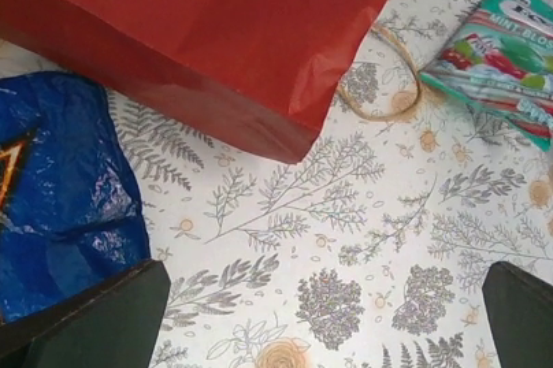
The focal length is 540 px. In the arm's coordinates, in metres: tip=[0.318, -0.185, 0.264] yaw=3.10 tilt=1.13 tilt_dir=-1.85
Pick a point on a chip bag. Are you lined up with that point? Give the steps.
Chip bag: at (508, 62)
Where the gripper would land if lowered vertically: (163, 293)
Offset right in the picture ~ 0.302 m
Offset up in the picture ~ 0.226 m
Picture right, in the arm's axes = (cos(yaw), sin(yaw)) = (cos(3.10), sin(3.10)) = (-0.999, 0.042)
Picture up, in the arm's axes = (-sin(yaw), cos(yaw)) = (-0.042, -0.999)
Move = offset right * picture right + offset up * picture up = 0.302 * (-0.999, 0.042) + 0.226 * (-0.042, -0.999) = (-0.311, -0.213) m
Goal = tip + move = (0.318, -0.185) + (-0.311, -0.213) = (0.007, -0.398) m
Length of the move = sqrt((-0.311)**2 + (-0.213)**2) = 0.377 m
Lined up (within 0.02 m)? 0.377 >= 0.02, so no
